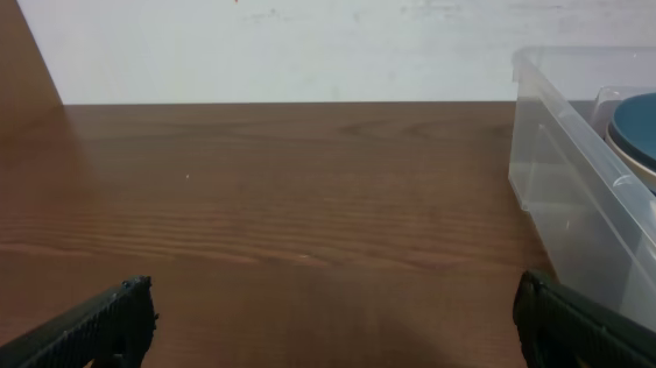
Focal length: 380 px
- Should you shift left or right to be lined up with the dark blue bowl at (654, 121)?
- right
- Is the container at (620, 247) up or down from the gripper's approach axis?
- down
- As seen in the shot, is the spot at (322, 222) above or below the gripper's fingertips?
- above
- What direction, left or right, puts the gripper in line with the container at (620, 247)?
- right
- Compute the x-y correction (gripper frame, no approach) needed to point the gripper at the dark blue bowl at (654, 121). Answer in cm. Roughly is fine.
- right 31 cm, down 5 cm
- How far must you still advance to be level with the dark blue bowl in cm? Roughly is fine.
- about 27 cm
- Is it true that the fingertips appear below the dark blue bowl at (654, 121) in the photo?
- yes
